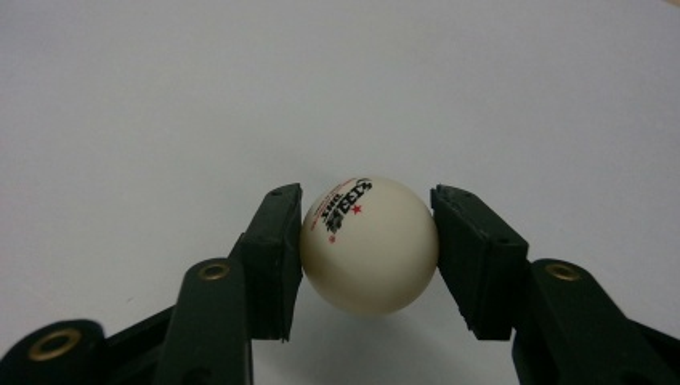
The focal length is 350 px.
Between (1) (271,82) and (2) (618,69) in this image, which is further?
(2) (618,69)

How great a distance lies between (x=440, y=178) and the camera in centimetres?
17.2

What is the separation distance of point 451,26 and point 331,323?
0.656ft

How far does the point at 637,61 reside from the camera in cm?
22.4

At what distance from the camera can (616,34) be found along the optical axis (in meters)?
0.236

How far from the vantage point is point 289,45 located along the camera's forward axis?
208mm

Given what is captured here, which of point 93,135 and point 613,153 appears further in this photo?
point 613,153

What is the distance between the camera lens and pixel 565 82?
21.0 cm

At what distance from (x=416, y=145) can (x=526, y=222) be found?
6.4cm

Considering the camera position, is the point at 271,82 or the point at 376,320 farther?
the point at 271,82

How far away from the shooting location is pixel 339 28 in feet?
0.717

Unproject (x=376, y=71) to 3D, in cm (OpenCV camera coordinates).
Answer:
(2.1, -7.0, 20.3)

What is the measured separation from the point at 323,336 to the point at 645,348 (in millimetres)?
102

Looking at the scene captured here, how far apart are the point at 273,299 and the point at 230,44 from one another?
6.98 inches

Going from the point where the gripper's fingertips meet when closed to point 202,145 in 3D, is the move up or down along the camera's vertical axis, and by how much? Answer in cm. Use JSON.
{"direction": "up", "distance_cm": 2.9}

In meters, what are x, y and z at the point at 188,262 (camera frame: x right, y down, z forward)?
(-0.062, 0.029, 0.143)

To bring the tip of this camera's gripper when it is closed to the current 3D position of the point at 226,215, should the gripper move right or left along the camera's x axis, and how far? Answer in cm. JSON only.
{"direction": "left", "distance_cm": 5.8}

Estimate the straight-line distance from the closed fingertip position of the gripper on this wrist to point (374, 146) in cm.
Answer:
7.2

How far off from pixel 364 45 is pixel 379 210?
0.160 metres

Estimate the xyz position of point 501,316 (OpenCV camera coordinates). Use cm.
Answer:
(3.5, 2.7, 7.5)

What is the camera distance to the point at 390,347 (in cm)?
13.3

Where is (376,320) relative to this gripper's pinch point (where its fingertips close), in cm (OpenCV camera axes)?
(0.6, 4.4, 2.5)

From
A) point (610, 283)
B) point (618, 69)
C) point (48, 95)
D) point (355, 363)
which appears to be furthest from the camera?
point (618, 69)

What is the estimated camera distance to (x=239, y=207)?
15.6 cm

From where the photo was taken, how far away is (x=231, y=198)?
158mm

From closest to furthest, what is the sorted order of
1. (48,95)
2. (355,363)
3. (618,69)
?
(355,363)
(48,95)
(618,69)

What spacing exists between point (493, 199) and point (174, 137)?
159 millimetres
